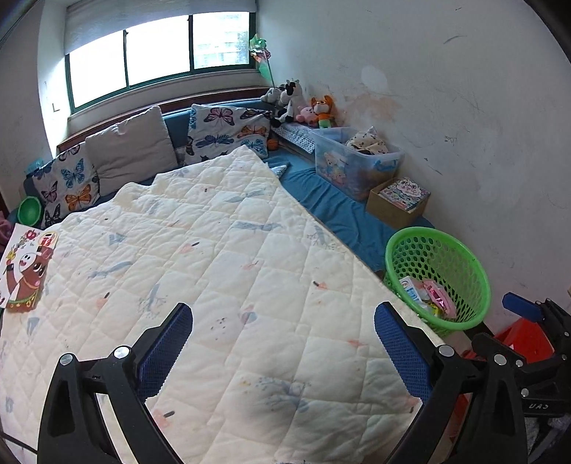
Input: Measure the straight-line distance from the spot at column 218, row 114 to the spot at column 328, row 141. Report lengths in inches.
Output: approx. 33.6 inches
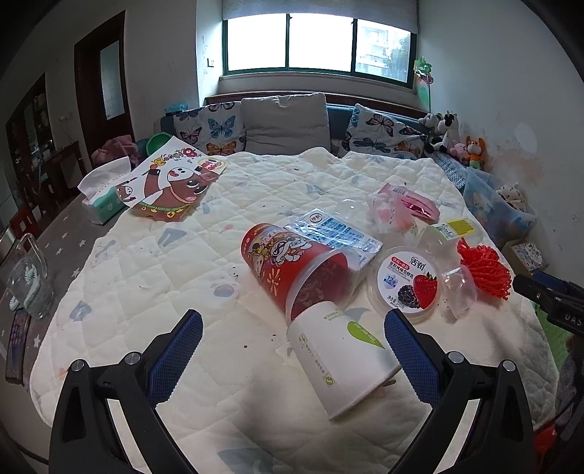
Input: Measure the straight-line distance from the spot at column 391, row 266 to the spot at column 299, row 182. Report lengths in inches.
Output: approx. 11.1 inches
